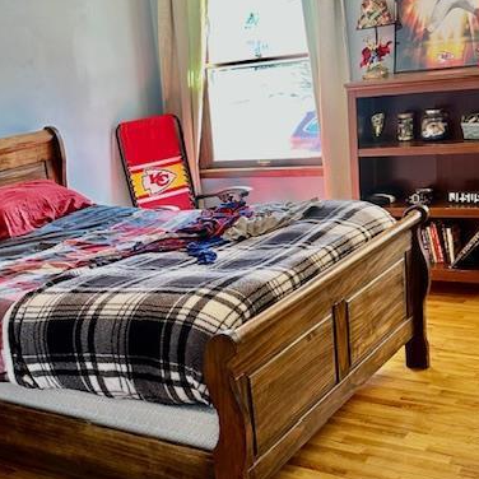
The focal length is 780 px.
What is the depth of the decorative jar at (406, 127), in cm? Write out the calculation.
Edges: (406, 111), (406, 143)
Actual span ~ 18.0 cm
Apparent span = 143 - 111 = 32 px
Depth = focal length * actual span / apparent span = 780 * 18.0 / 32 = 438.8 cm
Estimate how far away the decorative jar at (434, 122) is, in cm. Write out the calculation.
Edges: (434, 107), (434, 142)
Actual span ~ 18.8 cm
Apparent span = 142 - 107 = 35 px
Depth = focal length * actual span / apparent span = 780 * 18.8 / 35 = 419.0 cm
